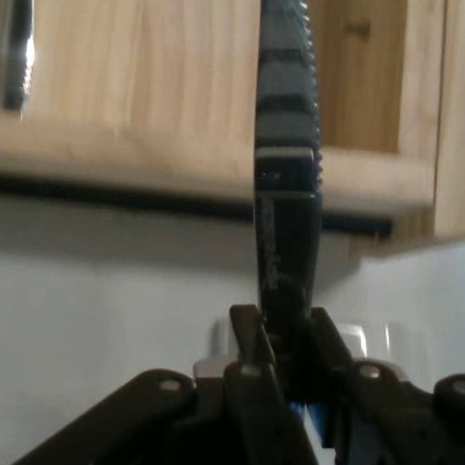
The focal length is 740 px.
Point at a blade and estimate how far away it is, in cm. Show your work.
Location: (286, 168)
Opposite edges: (256, 139), (318, 139)
Size in the image = 318 − 256 = 62 px
Physical size ≈ 1.4 cm
Depth = focal length × physical size / size in the image = 740 × 1.4 / 62 = 16.7 cm
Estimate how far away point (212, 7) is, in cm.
37.5
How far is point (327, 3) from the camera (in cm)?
37.6
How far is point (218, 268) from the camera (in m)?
0.372
